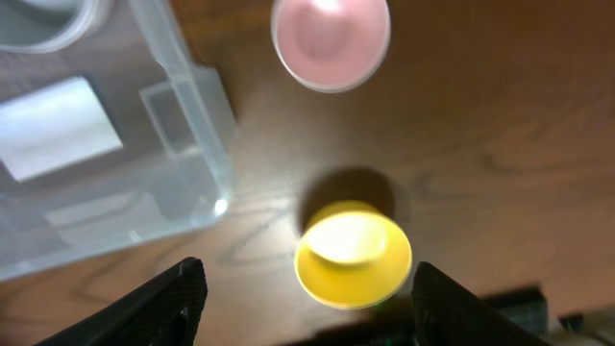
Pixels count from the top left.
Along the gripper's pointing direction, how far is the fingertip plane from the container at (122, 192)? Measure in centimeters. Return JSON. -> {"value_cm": 22.0}
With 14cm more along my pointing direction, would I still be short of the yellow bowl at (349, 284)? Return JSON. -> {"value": true}
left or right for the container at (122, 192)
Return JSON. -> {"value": "left"}
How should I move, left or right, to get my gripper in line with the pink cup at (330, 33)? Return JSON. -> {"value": "right"}
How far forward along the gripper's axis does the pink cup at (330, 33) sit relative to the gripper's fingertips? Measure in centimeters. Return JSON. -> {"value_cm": 23.3}
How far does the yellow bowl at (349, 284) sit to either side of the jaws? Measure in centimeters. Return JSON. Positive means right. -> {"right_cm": 5.0}
